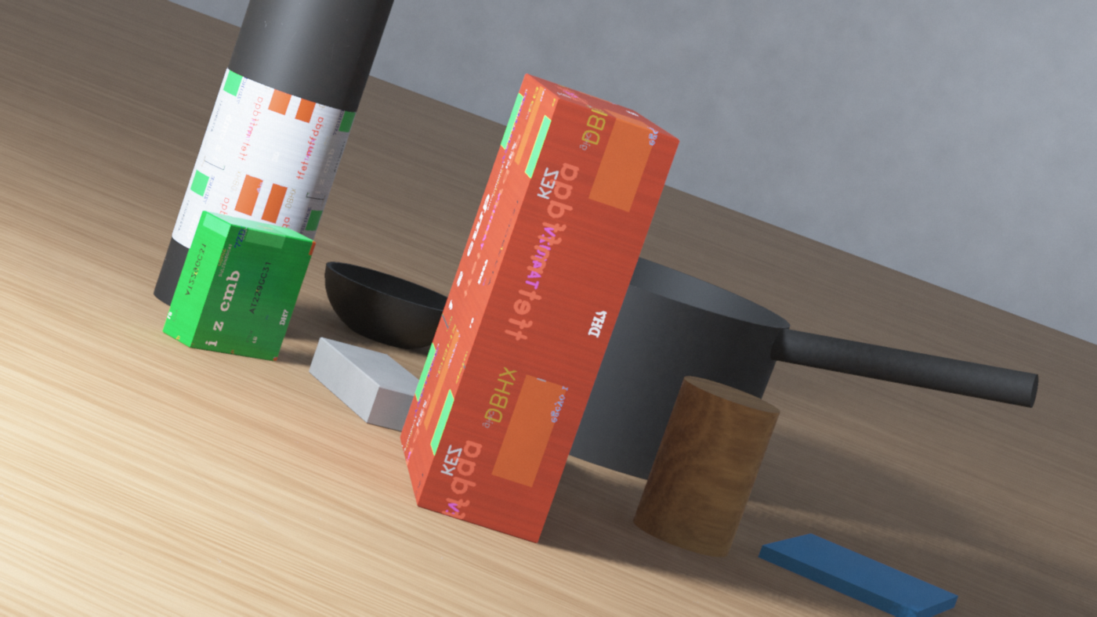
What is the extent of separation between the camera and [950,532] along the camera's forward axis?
6.029 ft

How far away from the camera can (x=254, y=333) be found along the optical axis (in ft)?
5.155

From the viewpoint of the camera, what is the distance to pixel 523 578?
1257 mm

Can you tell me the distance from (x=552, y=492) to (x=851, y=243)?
10.086ft

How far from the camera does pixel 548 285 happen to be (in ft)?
4.327

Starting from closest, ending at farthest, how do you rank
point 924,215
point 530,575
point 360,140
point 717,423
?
point 530,575 → point 717,423 → point 360,140 → point 924,215

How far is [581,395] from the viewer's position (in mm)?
1331

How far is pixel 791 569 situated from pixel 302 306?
48.5 centimetres

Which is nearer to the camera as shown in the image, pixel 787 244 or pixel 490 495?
pixel 490 495

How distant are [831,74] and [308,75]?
9.262ft

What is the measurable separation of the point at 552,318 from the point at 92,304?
0.373 metres

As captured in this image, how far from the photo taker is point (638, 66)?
4467mm

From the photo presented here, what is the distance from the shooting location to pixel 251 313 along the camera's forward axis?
1.564 m

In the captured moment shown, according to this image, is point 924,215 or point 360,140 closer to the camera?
point 360,140

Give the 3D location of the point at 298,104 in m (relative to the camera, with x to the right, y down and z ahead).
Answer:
(-0.158, -0.129, 1.628)

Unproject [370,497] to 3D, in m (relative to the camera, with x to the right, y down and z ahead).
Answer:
(-0.091, 0.097, 1.315)

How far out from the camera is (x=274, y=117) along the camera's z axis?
162.9cm
